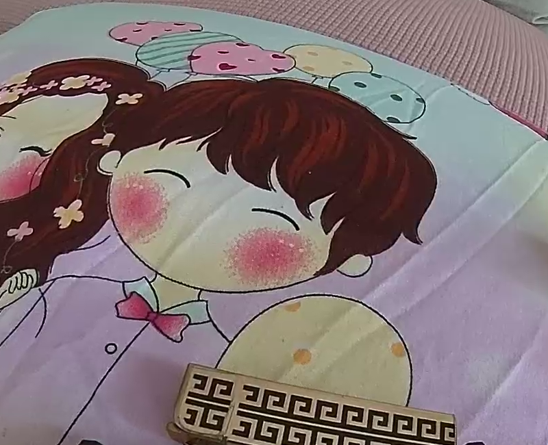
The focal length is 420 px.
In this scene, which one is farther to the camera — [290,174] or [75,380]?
[290,174]

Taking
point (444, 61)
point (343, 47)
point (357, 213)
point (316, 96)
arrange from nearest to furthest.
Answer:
point (357, 213) < point (316, 96) < point (343, 47) < point (444, 61)

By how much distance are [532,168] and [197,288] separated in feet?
0.667

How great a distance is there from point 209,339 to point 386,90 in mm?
190

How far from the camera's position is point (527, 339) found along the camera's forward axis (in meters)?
0.135

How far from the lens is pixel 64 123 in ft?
0.617

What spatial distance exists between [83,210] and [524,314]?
0.587ft

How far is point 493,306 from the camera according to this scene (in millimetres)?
143

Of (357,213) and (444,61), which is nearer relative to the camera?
(357,213)

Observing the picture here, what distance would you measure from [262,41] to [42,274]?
0.216 m

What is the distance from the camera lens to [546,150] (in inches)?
9.40

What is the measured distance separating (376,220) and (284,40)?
0.612 ft

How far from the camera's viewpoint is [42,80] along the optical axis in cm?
21.9

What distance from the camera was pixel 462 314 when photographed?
0.139 metres

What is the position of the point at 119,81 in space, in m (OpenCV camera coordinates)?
(-0.084, -0.083, 0.217)

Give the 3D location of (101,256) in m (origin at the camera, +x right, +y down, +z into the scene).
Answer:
(-0.063, 0.010, 0.144)

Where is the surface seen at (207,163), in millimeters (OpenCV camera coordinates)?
(-27, -26, 175)

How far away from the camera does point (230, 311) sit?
134mm

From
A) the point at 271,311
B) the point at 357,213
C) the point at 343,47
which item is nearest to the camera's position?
the point at 271,311

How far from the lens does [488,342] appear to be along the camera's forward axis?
0.133 metres

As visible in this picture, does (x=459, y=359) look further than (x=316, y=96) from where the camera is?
No

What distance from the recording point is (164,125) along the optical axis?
0.625ft
